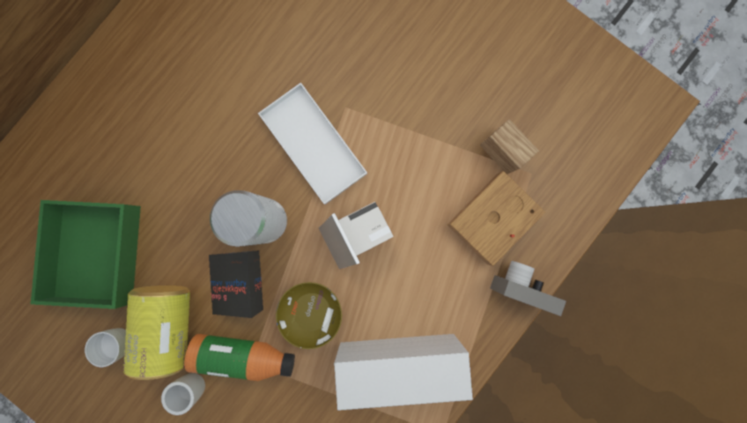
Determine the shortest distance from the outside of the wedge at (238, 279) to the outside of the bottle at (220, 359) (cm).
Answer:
2.8 cm
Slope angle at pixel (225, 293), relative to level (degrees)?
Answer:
37 deg
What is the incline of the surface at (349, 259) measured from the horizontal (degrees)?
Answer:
69 deg
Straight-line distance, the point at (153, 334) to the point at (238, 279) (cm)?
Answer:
12.0 cm
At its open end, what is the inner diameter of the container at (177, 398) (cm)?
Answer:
3.5 cm
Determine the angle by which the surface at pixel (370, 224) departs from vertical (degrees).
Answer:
90 deg
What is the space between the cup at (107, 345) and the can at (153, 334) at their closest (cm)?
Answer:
1.6 cm
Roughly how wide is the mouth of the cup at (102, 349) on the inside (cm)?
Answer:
4.4 cm
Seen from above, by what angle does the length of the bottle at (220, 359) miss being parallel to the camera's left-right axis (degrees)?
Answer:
7 deg
